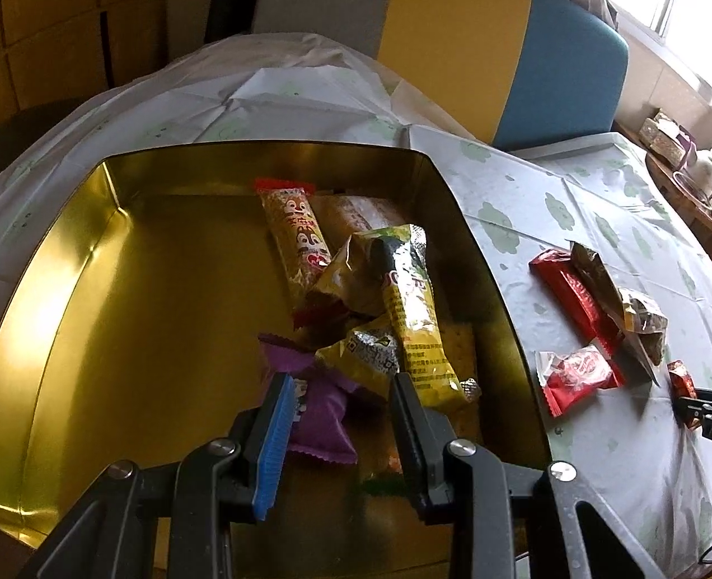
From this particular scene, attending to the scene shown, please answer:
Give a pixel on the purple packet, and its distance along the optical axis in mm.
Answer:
(318, 420), 142 mm

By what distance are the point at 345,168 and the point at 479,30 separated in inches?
31.27

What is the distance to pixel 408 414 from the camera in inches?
3.58

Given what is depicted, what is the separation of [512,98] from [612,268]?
0.695 meters

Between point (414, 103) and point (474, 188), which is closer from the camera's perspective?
point (474, 188)

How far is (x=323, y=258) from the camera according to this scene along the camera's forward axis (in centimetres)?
19.9

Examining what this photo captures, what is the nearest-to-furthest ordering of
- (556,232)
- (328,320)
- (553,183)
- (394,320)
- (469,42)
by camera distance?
(394,320) < (328,320) < (556,232) < (553,183) < (469,42)

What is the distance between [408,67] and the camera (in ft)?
2.548

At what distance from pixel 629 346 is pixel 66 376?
1.406 feet

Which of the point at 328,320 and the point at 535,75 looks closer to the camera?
the point at 328,320

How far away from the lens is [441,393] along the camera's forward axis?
14.6 cm

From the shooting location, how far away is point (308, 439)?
13.9cm

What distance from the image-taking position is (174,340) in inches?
7.14

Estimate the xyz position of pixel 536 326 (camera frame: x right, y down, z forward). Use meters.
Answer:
(0.139, 0.028, 0.239)

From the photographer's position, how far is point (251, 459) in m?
0.069

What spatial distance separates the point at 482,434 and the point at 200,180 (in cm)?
27.2

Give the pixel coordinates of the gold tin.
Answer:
(41,302)

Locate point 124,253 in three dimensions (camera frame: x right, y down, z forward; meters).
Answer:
(-0.171, -0.027, 0.213)

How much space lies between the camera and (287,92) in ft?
1.443
